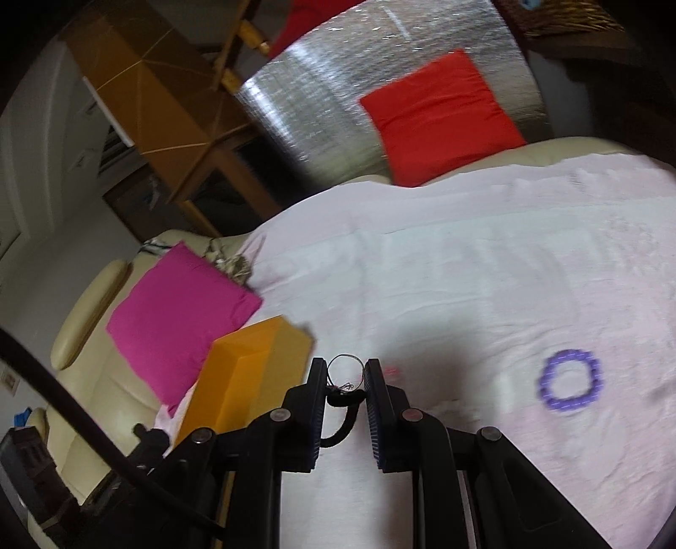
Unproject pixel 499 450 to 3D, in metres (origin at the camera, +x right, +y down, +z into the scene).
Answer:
(0.047, 0.046, 0.058)

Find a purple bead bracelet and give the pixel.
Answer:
(569, 387)

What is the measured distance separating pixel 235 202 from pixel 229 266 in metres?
0.409

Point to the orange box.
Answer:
(254, 372)

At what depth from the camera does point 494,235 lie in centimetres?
28.7

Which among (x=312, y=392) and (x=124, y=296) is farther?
(x=124, y=296)

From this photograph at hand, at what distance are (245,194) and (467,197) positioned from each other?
2.630 ft

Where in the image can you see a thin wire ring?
(345, 363)

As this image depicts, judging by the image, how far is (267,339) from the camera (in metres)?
0.383

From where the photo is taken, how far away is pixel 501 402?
6.49 inches

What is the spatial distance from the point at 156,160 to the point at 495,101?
50.82 inches

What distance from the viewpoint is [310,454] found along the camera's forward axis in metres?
0.069

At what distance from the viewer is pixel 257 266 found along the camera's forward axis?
685 mm

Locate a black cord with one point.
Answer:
[346, 399]

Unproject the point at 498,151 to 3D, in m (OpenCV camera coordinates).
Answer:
(0.396, -0.372, 0.495)

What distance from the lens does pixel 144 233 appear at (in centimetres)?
339.2

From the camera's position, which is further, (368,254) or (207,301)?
(207,301)

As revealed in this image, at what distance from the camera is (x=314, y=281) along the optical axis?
0.515 m

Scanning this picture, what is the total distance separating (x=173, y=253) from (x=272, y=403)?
0.618 meters

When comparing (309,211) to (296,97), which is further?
(296,97)

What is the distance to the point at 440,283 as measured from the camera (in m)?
0.297

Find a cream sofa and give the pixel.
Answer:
(85,304)
